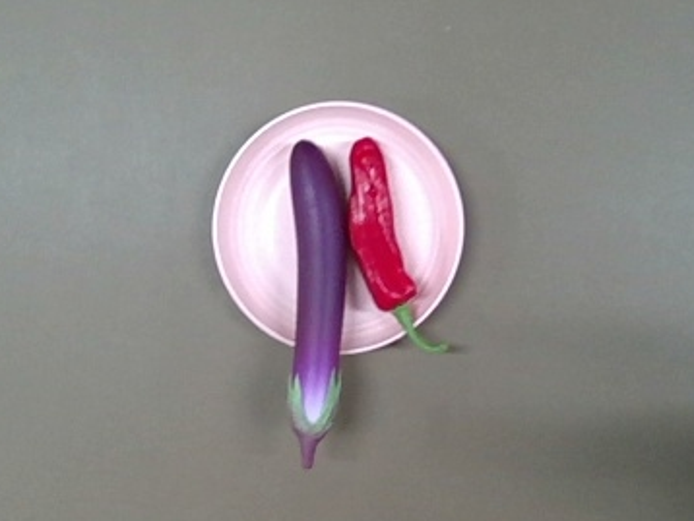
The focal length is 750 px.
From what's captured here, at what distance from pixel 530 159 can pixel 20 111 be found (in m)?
0.424

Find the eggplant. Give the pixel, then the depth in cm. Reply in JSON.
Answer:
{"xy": [316, 274], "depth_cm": 57.3}

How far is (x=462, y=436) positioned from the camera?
627mm

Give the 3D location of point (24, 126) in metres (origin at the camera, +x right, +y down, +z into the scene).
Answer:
(-0.271, -0.112, 0.633)

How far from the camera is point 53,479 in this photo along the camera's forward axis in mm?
638

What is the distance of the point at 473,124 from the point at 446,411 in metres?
0.237

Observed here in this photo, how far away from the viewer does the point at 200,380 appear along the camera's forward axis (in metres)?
0.633

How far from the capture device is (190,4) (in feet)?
2.059

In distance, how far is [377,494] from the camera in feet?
2.067

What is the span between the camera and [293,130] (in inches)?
24.06

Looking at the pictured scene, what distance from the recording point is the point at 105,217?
0.633 metres

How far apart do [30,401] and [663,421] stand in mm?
541

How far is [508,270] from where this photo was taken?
624mm

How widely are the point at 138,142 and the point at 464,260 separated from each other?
0.942ft

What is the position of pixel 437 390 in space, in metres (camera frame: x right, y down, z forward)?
(0.075, 0.110, 0.627)
